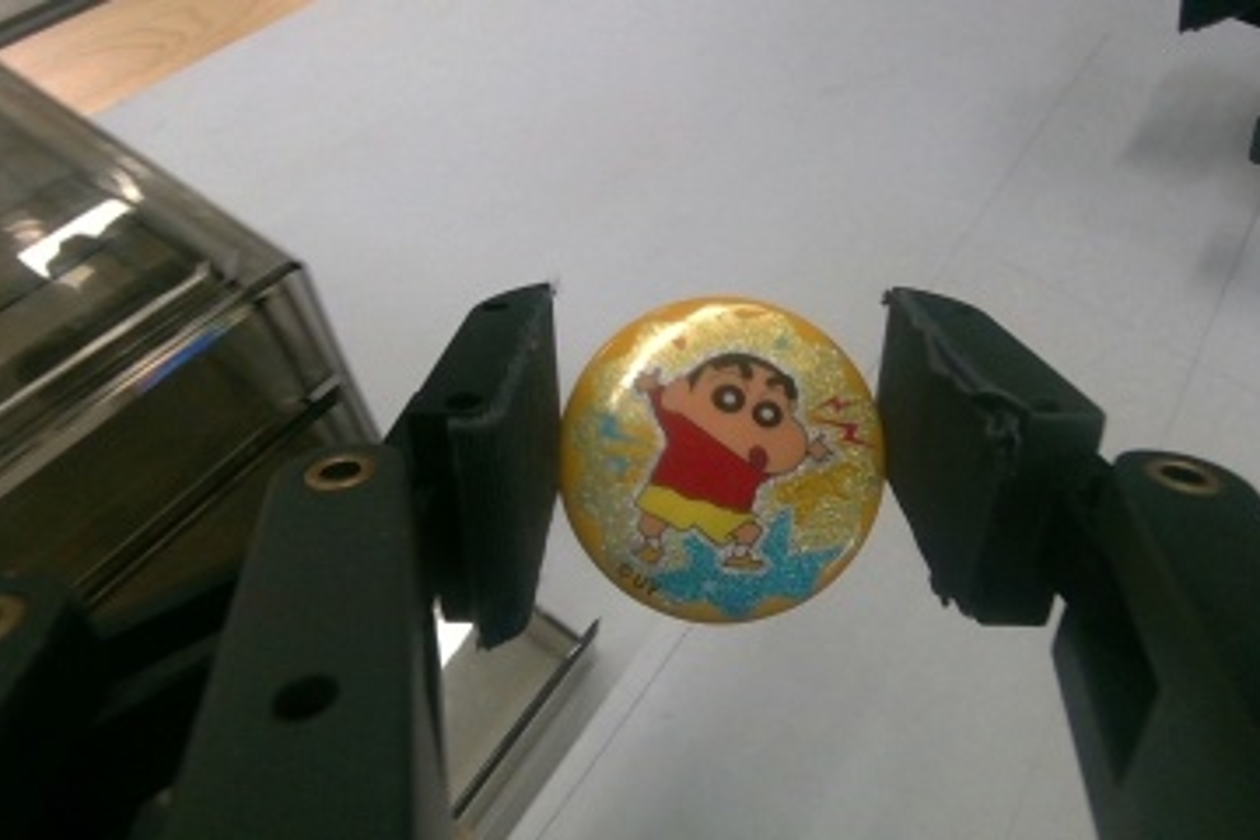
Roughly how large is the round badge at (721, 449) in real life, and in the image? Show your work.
Physical size ≈ 3.9 cm
Edge pixels: (721, 299), (721, 621)
Size in pixels = 621 - 299 = 322 px
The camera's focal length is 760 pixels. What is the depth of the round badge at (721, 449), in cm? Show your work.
Depth = focal length × physical size / size in pixels = 760 × 3.9 / 322 = 9.2 cm
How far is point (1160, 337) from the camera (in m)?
0.277
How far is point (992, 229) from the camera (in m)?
0.299
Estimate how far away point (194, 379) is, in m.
0.130
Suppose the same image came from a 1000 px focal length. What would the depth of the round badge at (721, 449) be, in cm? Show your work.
Depth = focal length × physical size / size in pixels = 1000 × 3.9 / 322 = 12.1 cm
